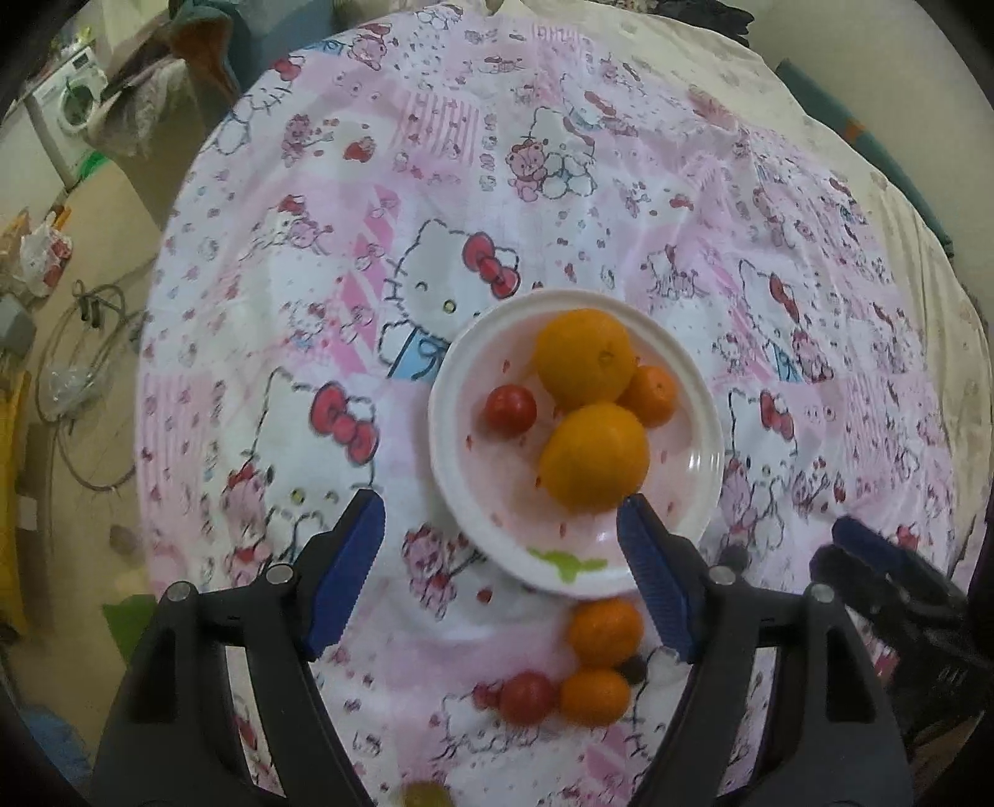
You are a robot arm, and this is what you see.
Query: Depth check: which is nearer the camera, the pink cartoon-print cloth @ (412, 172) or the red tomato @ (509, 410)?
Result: red tomato
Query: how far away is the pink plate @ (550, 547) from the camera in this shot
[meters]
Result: 0.208
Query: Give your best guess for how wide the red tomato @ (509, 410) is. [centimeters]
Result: 3.0
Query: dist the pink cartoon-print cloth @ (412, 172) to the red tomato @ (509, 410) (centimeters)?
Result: 22.4
